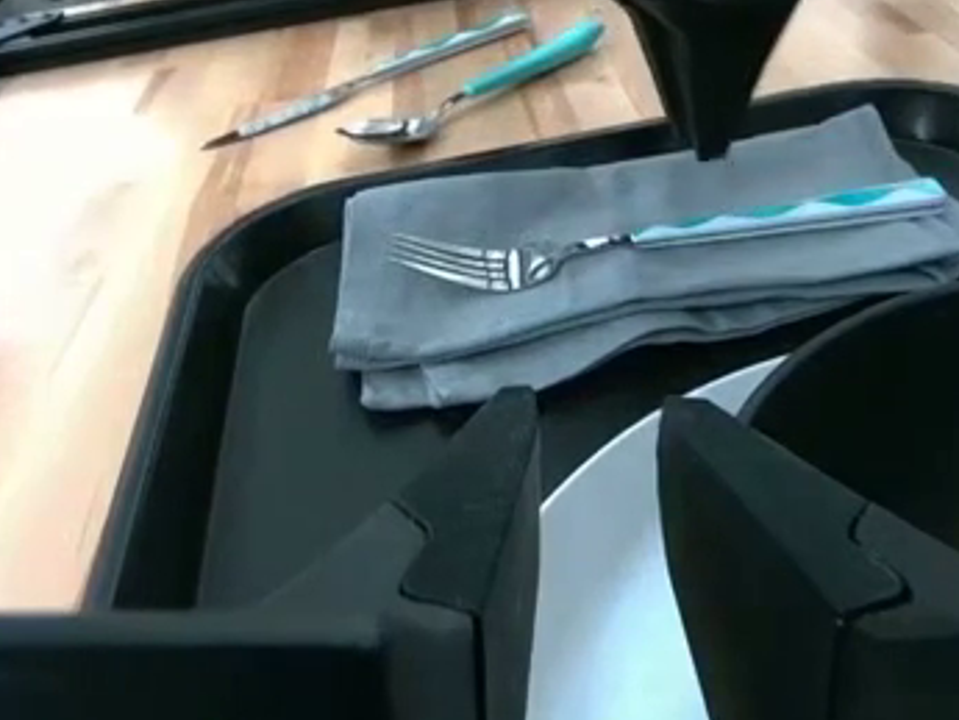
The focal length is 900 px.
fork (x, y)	(662, 240)
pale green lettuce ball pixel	Not visible.
